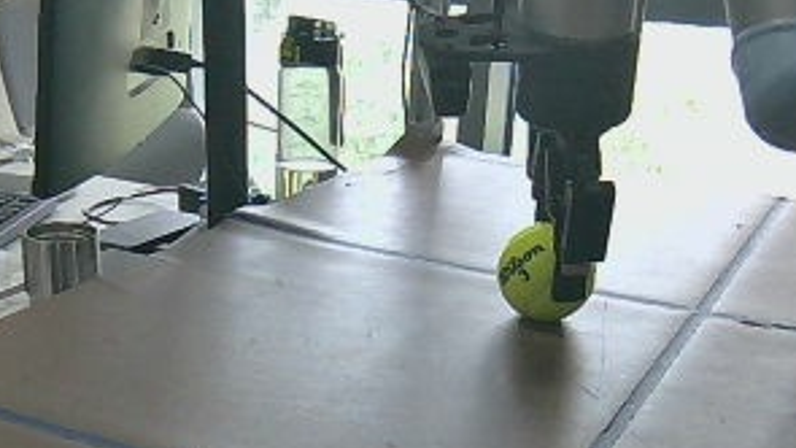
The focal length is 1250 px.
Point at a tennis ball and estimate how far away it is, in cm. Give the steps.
Location: (527, 260)
Edge pixels: (508, 241), (573, 310)
Apparent size = √((573 - 508)² + (310 - 241)²) = 95 px
Physical size ≈ 6.4 cm
Depth = focal length × physical size / apparent size = 1250 × 6.4 / 95 = 84.2 cm
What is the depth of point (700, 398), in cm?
76.4
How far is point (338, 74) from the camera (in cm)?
134.2
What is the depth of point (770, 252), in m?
1.075
